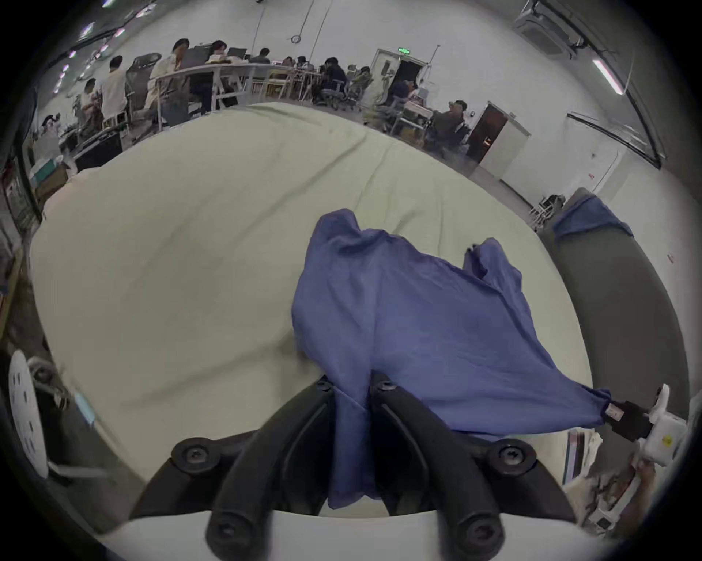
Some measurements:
Q1. From the camera's point of view, is the spot at <177, 198> or the spot at <492, 344> farther away? Use a full sentence.
A1. Between the spot at <492, 344> and the spot at <177, 198>, the more distant from the lens is the spot at <177, 198>.

Q2. Can you tell how far the spot at <183, 394> is from the camera? Use a full sentence.
A2. The spot at <183, 394> lies at roughly 14.9 cm from the camera.

Q3. Tell me the distance from the viewpoint to the spot at <182, 224>. Use a full sentence.
A3. Relative to the camera, the spot at <182, 224> sits at a depth of 25.9 cm.

Q4. Find the distance between the spot at <429, 228> and the camera. Use a full sentence.
A4. Relative to the camera, the spot at <429, 228> sits at a depth of 45.9 cm.

